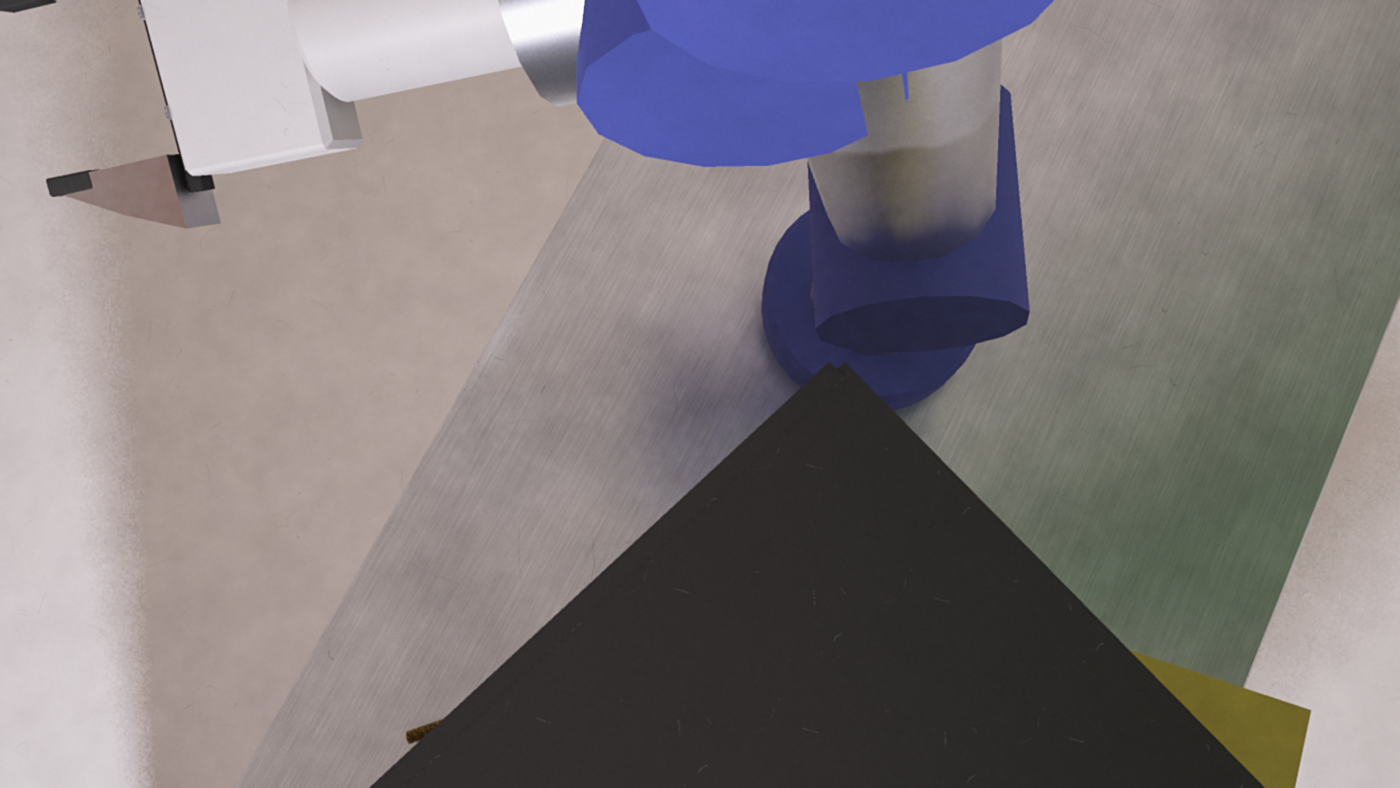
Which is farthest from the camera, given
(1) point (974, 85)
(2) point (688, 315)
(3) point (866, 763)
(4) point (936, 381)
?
(2) point (688, 315)

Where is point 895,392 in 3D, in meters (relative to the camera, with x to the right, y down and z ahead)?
(0.116, -0.001, 0.671)

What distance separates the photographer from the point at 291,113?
1.269 ft

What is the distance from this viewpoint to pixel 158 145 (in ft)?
4.578

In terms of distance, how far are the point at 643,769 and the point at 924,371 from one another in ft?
1.342

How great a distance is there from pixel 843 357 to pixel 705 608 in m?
0.374

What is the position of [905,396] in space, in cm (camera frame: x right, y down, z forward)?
(12.2, 0.1, 67.2)

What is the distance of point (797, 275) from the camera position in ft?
2.250

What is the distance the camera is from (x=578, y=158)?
4.567 ft

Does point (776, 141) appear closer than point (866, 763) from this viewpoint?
No

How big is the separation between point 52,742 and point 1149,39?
4.213ft

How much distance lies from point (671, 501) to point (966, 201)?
11.85 inches

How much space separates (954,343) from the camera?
1.915 ft

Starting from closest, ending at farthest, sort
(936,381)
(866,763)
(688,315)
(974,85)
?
(866,763) < (974,85) < (936,381) < (688,315)

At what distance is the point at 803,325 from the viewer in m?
0.679

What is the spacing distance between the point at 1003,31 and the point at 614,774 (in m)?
0.219

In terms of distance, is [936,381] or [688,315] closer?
[936,381]

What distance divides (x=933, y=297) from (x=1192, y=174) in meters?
0.335

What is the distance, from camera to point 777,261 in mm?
688

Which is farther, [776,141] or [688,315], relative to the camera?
[688,315]

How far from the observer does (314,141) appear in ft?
1.271

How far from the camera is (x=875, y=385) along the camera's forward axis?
672 mm

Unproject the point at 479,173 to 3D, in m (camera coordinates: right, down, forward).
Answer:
(-0.270, -0.270, 1.388)
